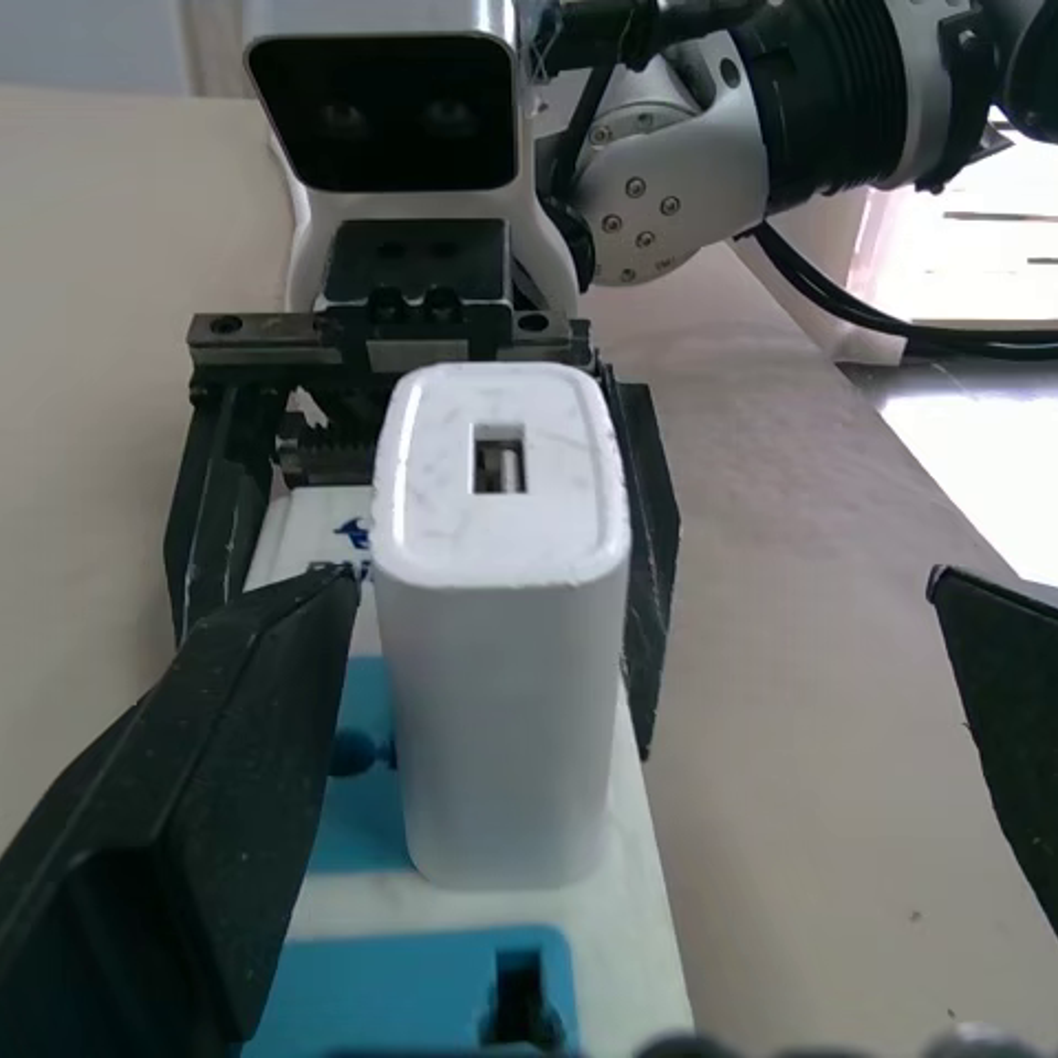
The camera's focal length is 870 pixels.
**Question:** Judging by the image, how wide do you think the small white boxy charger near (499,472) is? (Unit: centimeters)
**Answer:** 2.3

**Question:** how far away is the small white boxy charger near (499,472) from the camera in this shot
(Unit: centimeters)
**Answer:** 9.3

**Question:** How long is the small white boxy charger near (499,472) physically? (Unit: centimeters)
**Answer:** 6.1

